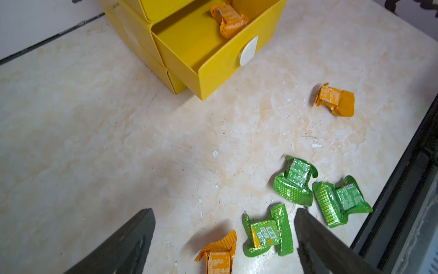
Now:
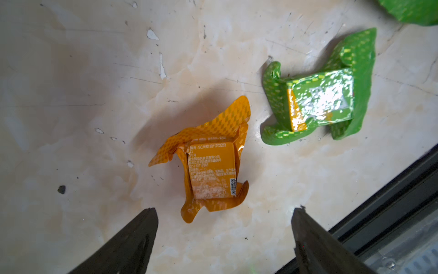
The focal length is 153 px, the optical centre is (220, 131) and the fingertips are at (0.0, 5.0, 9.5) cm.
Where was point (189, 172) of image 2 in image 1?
[208, 269]
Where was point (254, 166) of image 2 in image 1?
[240, 271]
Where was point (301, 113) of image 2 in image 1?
[258, 239]
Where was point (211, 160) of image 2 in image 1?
[219, 262]
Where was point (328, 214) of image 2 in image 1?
out of view
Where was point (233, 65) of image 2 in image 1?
[230, 214]
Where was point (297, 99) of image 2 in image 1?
[255, 232]
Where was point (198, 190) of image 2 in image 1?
out of view
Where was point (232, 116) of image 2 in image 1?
[228, 238]
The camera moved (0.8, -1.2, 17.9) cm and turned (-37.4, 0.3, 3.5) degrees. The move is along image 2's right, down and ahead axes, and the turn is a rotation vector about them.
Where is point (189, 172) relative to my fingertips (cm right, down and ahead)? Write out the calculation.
In image 1: (208, 269)
Lens distortion: small, but non-square pixels can throw off triangulation
Depth ≈ 10.7 cm
Right of the camera ≈ -2.2 cm
Down from the camera ≈ 2.7 cm
From the fingertips = (right, down, depth) - fingertips = (-2.2, 2.7, 10.7) - (0.0, 5.0, 9.5) = (-2.2, -2.3, 1.2) cm
If I closed now, would that point be between the fingertips? no
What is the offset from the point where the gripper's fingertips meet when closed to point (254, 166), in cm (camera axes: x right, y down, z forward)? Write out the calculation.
In image 1: (240, 271)
Lens distortion: small, but non-square pixels can throw off triangulation
Depth ≈ 12.7 cm
Right of the camera ≈ 2.8 cm
Down from the camera ≈ 2.7 cm
From the fingertips = (right, down, depth) - fingertips = (2.8, 2.7, 12.7) - (0.0, 5.0, 9.5) = (2.8, -2.3, 3.2) cm
If I closed now, would that point be between the fingertips? no
